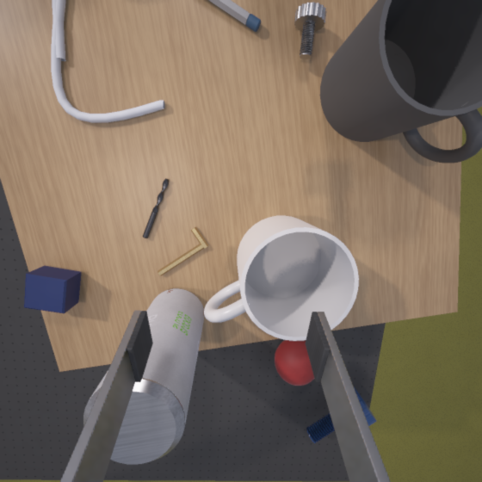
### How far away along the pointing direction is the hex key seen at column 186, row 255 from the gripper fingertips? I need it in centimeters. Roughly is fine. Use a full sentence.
Only counting the approach direction, the hex key seen at column 186, row 255 is forward of the fingertip plane by 13 cm.

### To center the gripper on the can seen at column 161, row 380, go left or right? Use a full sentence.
With respect to the fingers, the can seen at column 161, row 380 is located on the left.

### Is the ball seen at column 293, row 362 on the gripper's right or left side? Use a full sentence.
In this image, the ball seen at column 293, row 362 sits on the gripper's right.

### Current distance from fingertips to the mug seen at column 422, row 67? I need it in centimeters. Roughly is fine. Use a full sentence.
The mug seen at column 422, row 67 is located 26 cm from the end effector's fingertips.

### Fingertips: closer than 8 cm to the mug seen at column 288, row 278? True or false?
false

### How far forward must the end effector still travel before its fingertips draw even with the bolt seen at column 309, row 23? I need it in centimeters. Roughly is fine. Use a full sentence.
The forward offset of the bolt seen at column 309, row 23 from the gripper's fingertips along the approach axis is 18 cm.

